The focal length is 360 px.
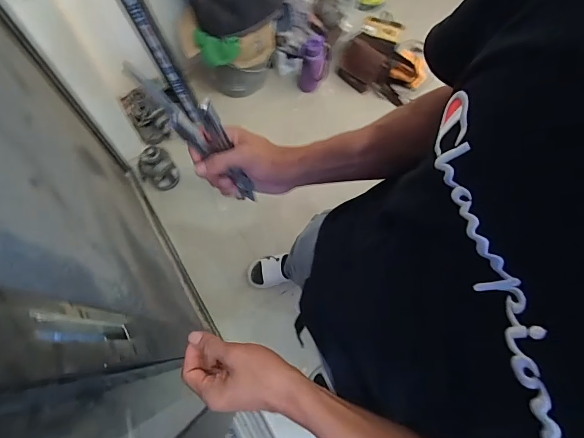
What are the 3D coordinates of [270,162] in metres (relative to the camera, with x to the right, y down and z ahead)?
(-0.025, -0.062, 0.397)

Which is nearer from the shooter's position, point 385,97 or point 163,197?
point 163,197

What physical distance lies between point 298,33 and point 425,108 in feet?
4.409

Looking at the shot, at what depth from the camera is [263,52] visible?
54.03 inches

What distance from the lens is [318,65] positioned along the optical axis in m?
1.476

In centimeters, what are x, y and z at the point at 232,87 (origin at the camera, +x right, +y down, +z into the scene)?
(-26.7, -57.9, 156.0)

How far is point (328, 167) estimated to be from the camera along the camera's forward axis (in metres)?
0.422

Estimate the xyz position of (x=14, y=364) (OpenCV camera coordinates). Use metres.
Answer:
(-0.171, 0.090, 0.204)

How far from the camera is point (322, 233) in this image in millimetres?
493

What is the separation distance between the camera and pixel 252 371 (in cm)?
34.5

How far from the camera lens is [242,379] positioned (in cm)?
34.1

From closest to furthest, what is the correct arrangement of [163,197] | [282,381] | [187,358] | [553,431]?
[553,431], [282,381], [187,358], [163,197]

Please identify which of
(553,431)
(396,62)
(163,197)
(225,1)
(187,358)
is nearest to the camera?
(553,431)

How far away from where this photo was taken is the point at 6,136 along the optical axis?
40.4 centimetres

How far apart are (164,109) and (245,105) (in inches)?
13.90

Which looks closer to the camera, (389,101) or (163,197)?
(163,197)

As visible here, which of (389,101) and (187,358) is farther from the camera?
(389,101)

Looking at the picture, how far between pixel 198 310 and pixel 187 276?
15.2cm

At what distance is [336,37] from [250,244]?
3.220 ft

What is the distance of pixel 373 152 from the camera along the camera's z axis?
0.432 meters

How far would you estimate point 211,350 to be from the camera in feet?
1.228

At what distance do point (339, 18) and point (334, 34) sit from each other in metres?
0.101

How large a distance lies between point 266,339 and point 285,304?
146 millimetres
